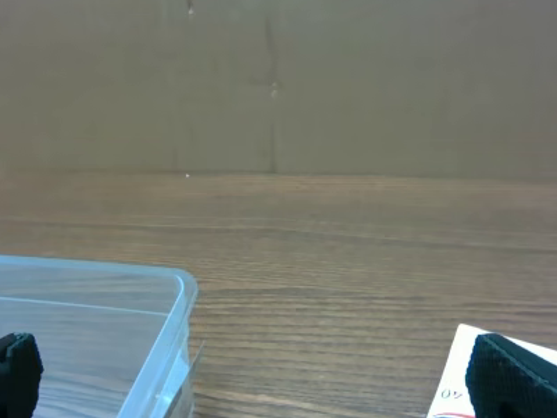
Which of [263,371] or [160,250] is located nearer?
[263,371]

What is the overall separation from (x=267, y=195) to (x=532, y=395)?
1.696ft

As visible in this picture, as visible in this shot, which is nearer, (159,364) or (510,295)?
(159,364)

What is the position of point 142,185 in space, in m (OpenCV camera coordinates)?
(-0.195, -0.034, 0.633)

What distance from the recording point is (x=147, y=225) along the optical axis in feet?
1.74

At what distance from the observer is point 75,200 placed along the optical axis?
0.59 metres

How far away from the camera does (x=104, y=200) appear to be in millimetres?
591

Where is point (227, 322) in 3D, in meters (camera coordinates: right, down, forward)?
(-0.044, 0.095, 0.378)

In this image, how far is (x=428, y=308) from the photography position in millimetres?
388

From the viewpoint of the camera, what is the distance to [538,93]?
0.55m

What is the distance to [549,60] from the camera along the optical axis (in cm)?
53.0

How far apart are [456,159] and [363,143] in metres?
0.12

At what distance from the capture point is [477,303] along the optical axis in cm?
39.2

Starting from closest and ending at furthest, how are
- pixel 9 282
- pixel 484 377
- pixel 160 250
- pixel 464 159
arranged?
1. pixel 484 377
2. pixel 9 282
3. pixel 160 250
4. pixel 464 159

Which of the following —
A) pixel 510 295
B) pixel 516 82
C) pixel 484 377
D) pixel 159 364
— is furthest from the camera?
pixel 516 82

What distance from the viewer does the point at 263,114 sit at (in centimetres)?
60.9

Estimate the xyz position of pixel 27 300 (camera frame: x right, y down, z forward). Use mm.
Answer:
(-175, 64, 302)

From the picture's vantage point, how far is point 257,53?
56.9cm

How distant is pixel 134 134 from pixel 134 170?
0.196 ft

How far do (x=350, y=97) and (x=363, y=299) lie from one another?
0.29 metres

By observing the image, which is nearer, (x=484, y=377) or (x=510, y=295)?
(x=484, y=377)

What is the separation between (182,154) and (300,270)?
30.2 cm

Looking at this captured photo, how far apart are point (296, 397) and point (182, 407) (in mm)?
86
